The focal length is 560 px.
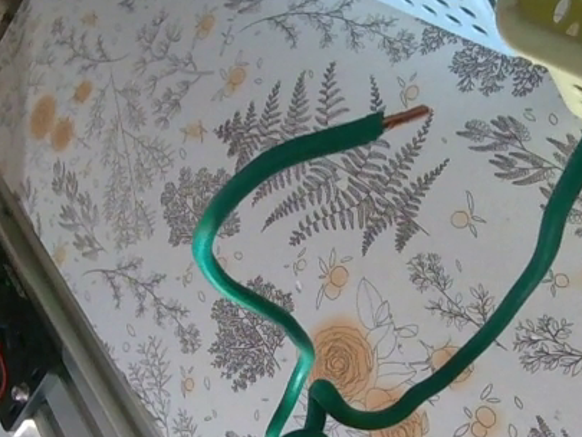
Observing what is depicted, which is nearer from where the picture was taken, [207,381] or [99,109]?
[207,381]

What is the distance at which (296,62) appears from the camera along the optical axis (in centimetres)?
33.8

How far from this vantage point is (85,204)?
42.6 centimetres

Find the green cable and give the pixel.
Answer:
(224, 197)

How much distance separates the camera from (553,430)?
0.208m

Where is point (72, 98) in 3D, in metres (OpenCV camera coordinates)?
(-0.178, -0.097, 0.473)

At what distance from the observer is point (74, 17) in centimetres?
50.4

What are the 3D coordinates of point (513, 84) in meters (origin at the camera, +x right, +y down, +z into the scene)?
(0.101, -0.061, 0.257)

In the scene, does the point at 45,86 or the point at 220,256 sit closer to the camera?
the point at 220,256

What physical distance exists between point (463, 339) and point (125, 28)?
356 millimetres

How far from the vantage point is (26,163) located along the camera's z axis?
0.492m

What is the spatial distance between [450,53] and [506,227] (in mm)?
94

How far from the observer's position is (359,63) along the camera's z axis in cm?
31.1

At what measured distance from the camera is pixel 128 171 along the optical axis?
0.405 m

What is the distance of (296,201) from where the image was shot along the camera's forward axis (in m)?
0.311

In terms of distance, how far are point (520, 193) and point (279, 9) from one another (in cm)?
19.7

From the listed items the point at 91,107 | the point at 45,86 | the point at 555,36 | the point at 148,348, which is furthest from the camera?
the point at 45,86

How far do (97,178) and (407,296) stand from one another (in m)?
0.267
